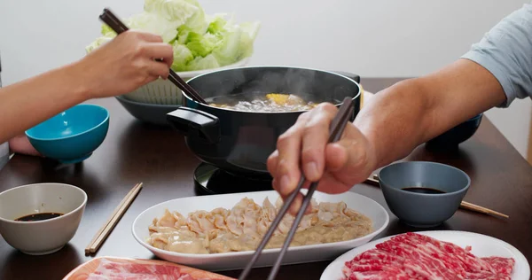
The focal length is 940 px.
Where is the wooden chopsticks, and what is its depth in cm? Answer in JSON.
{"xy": [462, 204], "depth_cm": 130.9}
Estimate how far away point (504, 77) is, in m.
1.459
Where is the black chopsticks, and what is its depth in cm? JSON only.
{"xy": [171, 76], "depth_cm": 132.5}
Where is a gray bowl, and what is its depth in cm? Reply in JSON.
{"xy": [423, 201], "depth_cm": 122.4}
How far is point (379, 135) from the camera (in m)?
1.296
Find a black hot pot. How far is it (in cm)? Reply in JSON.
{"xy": [252, 128], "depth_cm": 126.7}
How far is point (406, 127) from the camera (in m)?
1.354
